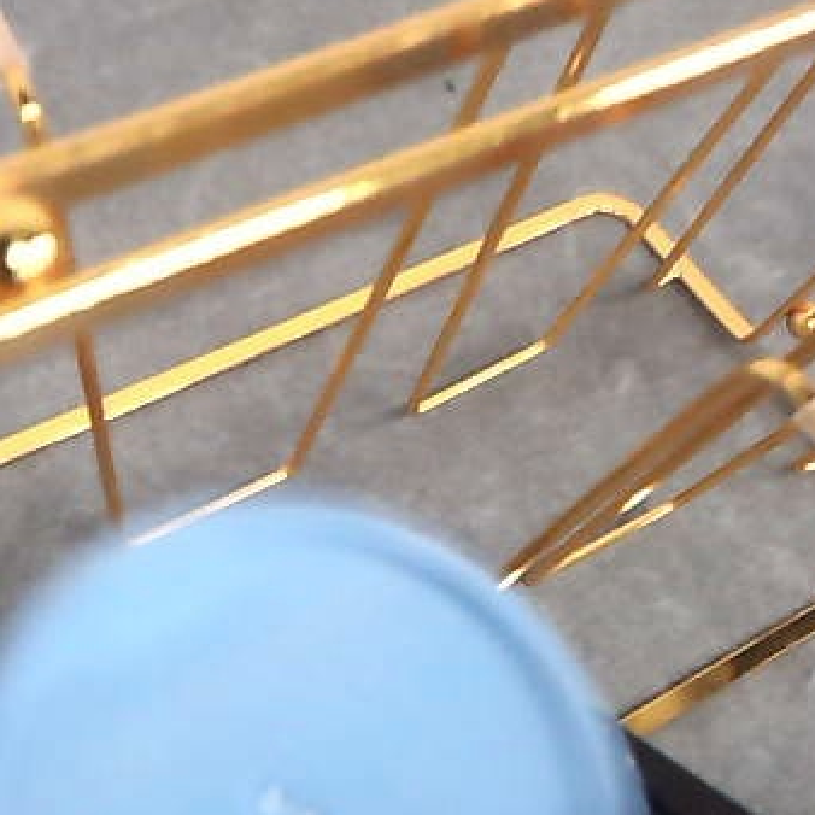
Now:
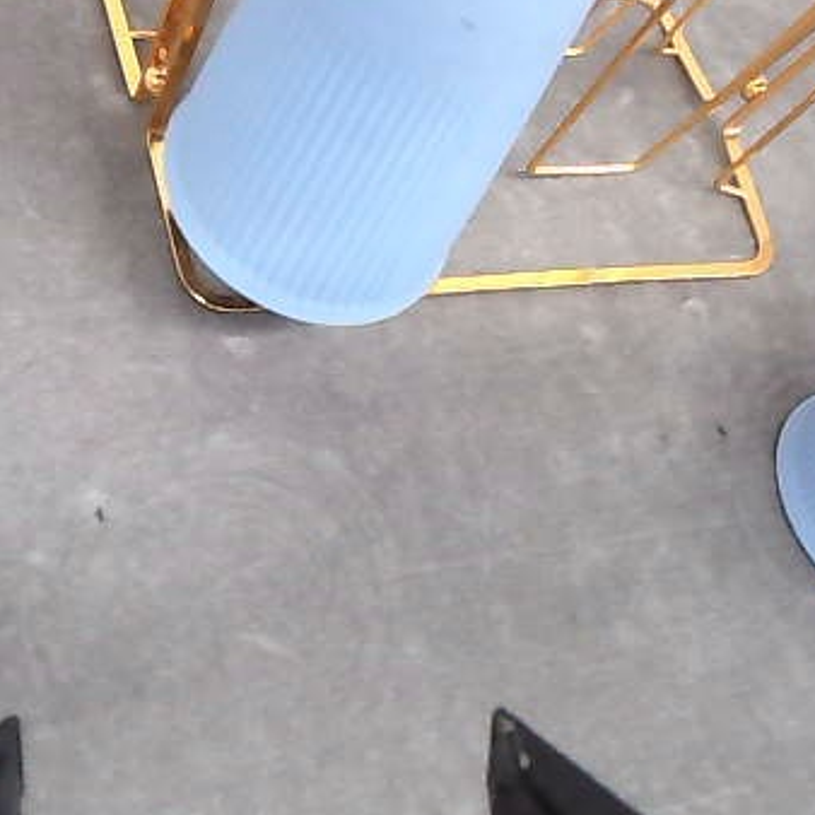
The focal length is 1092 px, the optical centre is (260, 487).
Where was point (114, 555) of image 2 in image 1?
out of view
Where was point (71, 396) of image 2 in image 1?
out of view
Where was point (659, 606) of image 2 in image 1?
out of view
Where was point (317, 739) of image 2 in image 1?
out of view
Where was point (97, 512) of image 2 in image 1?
out of view
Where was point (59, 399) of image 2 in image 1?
out of view
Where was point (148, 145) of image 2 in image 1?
out of view
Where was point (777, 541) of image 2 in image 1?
out of view
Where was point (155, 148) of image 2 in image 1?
out of view
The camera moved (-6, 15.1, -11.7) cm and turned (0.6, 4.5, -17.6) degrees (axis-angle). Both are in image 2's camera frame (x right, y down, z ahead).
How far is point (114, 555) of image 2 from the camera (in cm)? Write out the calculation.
Match in image 1: out of view, so can't triangulate
Depth by eye ~ 29.3 cm
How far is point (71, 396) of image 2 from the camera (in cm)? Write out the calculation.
Match in image 1: out of view, so can't triangulate
Depth by eye ~ 30.5 cm
